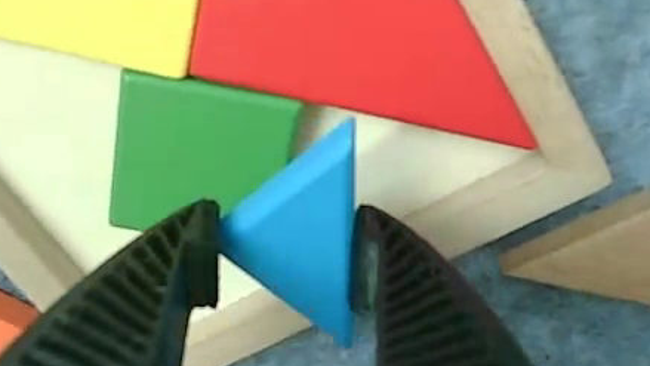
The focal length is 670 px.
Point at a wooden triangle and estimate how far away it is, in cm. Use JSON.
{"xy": [618, 255], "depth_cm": 13.5}
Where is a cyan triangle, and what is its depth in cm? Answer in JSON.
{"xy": [299, 240], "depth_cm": 11.6}
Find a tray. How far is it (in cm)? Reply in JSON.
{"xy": [514, 40], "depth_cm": 11.9}
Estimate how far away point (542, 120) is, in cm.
12.4
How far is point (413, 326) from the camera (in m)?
0.093
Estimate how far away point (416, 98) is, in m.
0.124
